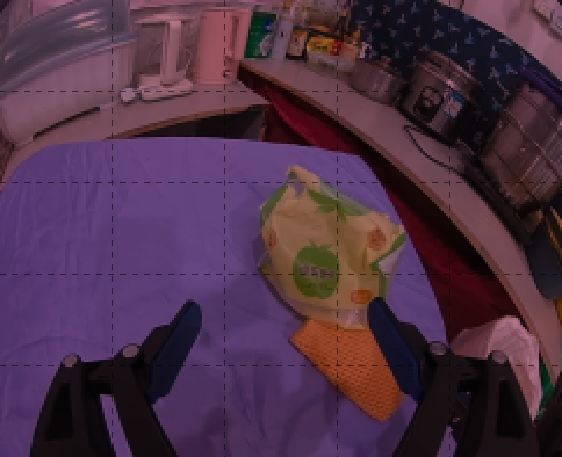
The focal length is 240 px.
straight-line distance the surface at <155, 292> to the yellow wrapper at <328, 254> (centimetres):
15.8
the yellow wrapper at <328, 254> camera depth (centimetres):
19.1
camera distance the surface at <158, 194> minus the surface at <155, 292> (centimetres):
6.9
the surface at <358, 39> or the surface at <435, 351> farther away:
surface at <358, 39>
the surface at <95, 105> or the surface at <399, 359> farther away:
surface at <95, 105>
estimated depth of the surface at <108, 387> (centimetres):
5.2
